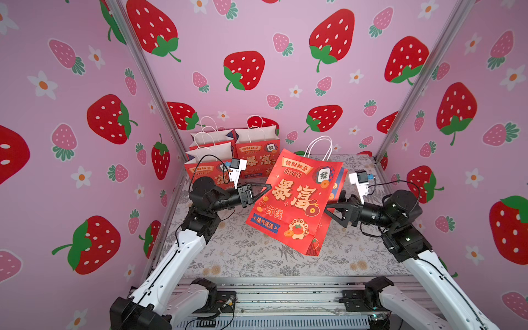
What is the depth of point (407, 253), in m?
0.475
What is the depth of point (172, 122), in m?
1.049
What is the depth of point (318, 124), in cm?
109.7
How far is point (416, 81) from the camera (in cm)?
90.4
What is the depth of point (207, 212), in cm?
55.9
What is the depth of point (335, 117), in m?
1.069
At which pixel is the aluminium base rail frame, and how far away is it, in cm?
(298, 303), 76.5 cm
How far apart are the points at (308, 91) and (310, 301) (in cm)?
90.7
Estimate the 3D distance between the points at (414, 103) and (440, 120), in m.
0.199
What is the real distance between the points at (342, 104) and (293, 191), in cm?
66.6
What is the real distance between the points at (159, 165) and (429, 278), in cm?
109.0
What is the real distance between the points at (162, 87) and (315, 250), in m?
0.957
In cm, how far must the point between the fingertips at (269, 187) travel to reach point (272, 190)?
1.3
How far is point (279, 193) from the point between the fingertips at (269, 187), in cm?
3.9
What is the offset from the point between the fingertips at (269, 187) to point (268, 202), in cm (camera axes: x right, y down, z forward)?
-0.4, 4.6, -1.7
